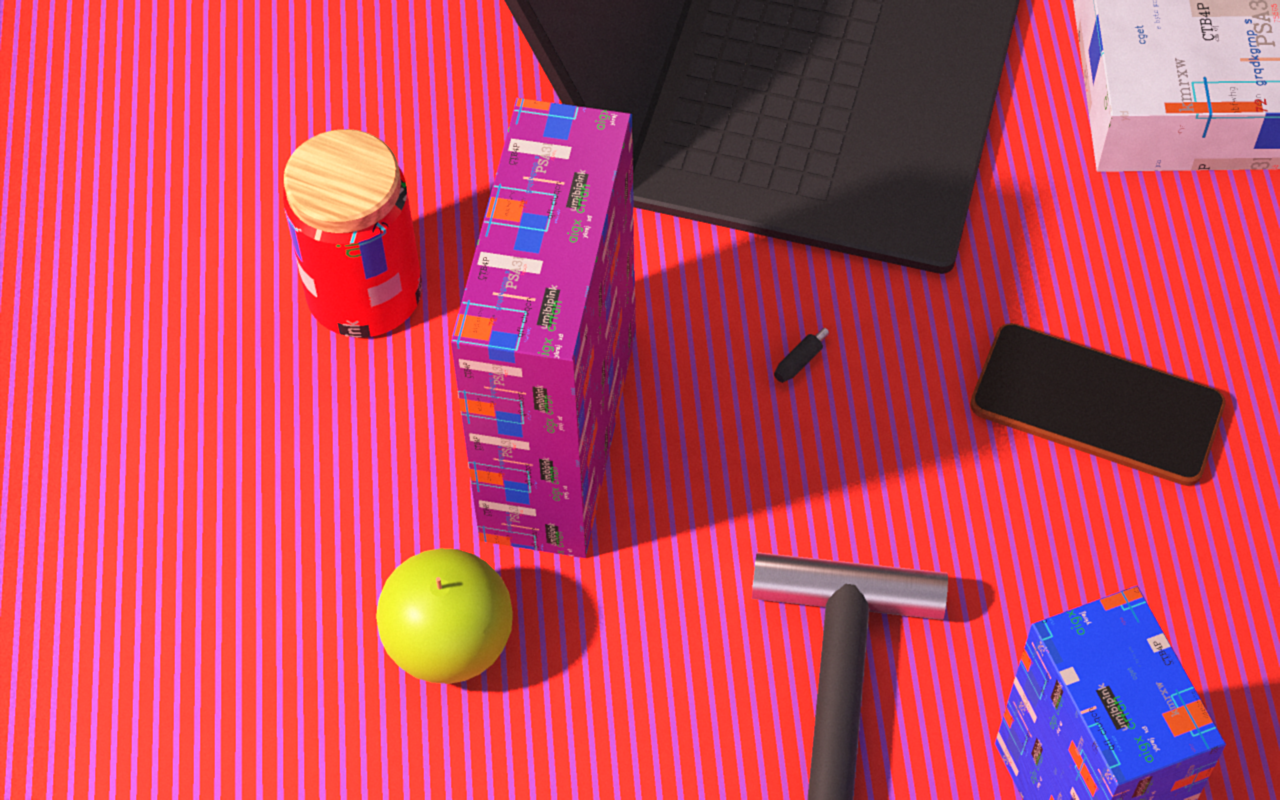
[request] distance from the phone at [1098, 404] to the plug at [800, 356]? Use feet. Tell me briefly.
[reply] Best guess: 0.6 feet.
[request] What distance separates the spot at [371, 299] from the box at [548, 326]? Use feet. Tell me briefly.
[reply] Around 0.8 feet, point to point.
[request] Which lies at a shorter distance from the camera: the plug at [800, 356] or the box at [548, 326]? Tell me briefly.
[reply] Should be the box.
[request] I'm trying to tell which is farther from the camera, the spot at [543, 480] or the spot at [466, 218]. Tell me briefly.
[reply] The spot at [466, 218] sits farther back.
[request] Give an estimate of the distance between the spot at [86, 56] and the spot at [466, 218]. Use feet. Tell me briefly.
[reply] ~1.0 feet
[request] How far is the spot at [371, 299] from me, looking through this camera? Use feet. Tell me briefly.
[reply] Estimated at 4.6 feet.
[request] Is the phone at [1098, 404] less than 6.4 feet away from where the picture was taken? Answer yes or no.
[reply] yes
